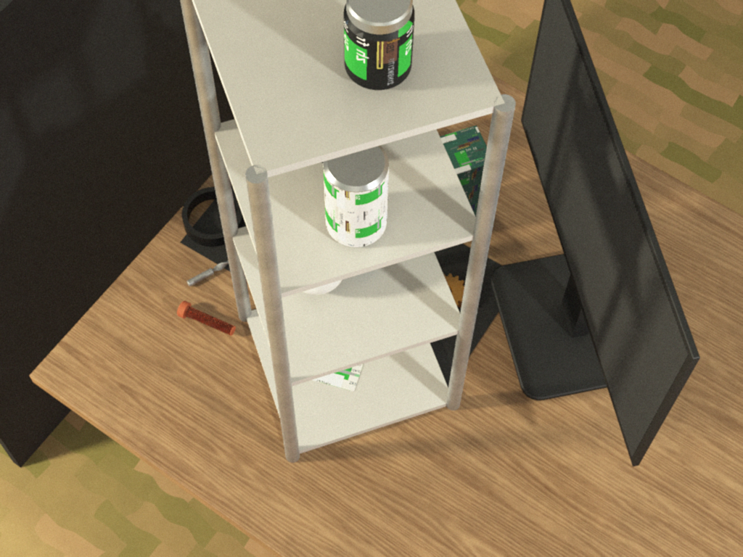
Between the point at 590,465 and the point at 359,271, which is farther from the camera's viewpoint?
the point at 590,465

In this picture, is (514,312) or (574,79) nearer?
(574,79)

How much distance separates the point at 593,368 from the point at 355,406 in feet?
1.134

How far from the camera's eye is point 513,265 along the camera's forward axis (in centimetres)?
193.3

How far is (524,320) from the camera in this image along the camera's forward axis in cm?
189.0

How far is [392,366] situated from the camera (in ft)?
6.082

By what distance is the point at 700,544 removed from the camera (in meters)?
1.749

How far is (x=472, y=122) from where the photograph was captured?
2.064 m

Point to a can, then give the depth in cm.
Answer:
(357, 196), 129.7 cm

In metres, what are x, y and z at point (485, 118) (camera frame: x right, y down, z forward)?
(0.182, -0.255, 2.068)

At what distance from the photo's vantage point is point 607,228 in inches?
61.72

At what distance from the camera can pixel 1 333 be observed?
7.388ft

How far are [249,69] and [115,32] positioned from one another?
907 millimetres

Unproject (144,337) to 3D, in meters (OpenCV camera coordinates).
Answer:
(-0.330, 0.086, 1.884)

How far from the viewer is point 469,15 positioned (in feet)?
10.371

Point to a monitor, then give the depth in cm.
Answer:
(596, 254), 163.8 cm

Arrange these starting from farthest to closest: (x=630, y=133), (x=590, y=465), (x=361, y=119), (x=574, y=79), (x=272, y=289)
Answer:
1. (x=630, y=133)
2. (x=590, y=465)
3. (x=574, y=79)
4. (x=272, y=289)
5. (x=361, y=119)

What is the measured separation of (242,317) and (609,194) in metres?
0.606

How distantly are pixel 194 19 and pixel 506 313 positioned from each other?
2.551 feet
